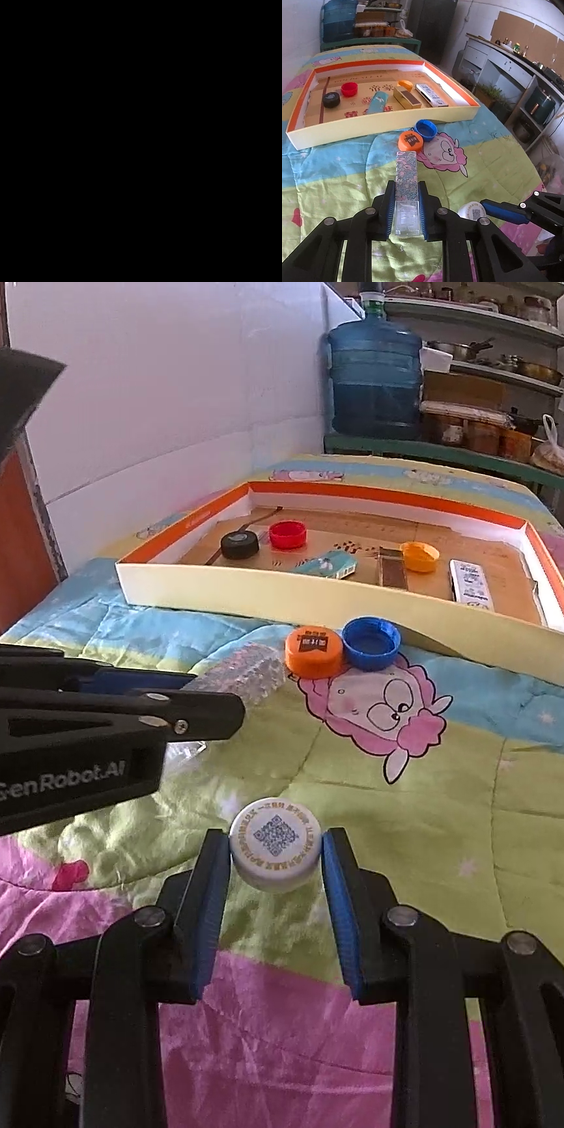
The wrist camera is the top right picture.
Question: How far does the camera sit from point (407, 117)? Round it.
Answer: 17 cm

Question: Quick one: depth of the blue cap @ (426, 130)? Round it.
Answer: 19 cm

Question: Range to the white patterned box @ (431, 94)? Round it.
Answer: 25 cm

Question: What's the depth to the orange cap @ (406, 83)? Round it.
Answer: 25 cm

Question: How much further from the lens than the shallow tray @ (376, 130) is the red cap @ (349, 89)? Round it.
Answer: 4 cm

